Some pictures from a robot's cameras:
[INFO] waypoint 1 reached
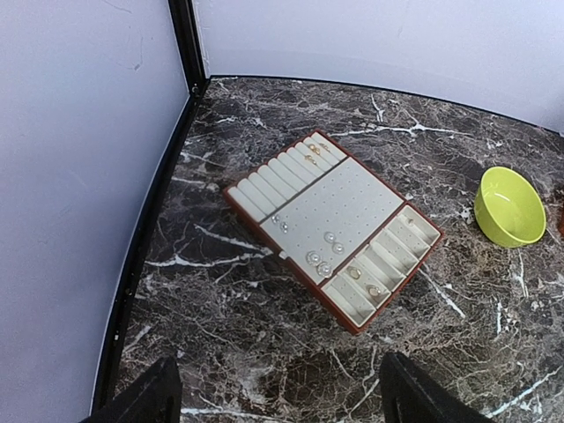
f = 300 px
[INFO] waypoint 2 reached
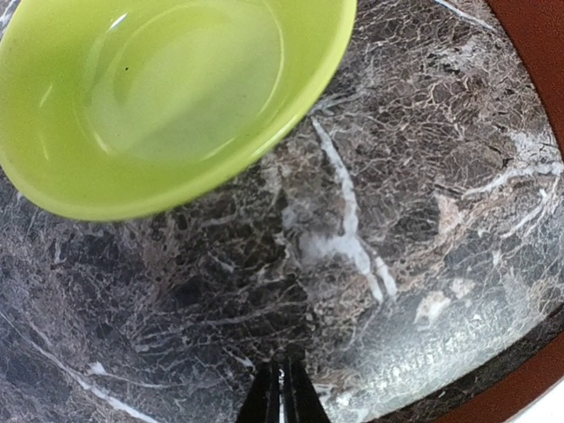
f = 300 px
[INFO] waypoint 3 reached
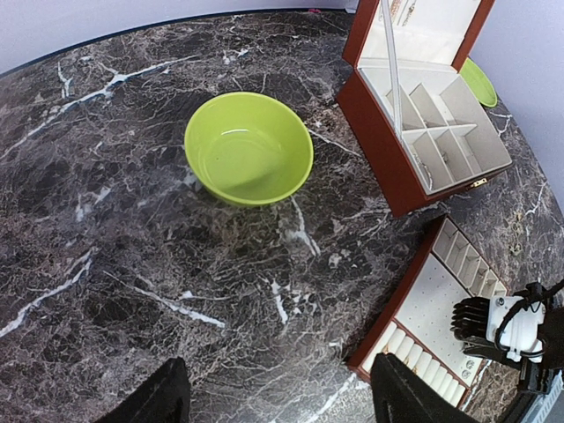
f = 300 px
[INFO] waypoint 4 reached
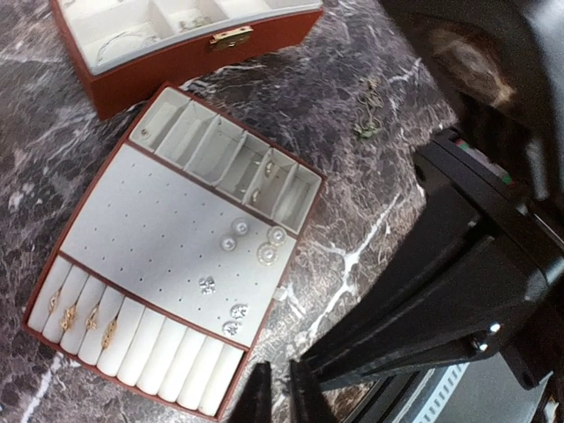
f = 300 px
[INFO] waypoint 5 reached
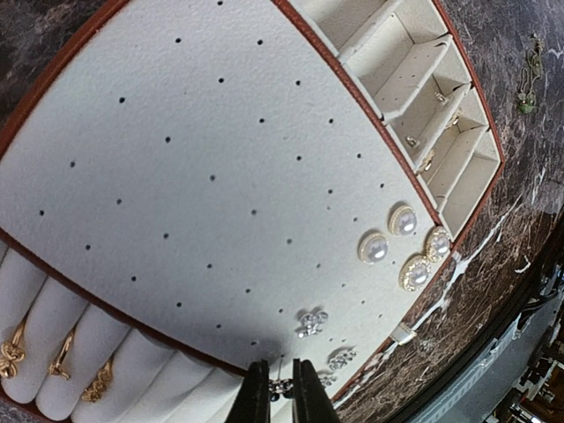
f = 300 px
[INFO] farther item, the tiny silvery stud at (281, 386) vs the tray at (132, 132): tiny silvery stud
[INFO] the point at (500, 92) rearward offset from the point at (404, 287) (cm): 4.0
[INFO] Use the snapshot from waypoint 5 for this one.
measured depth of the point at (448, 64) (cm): 10.4
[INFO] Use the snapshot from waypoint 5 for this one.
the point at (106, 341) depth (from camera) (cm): 7.2
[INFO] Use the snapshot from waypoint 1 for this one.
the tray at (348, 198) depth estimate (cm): 33.5
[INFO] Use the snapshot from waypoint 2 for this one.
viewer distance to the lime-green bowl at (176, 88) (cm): 10.1
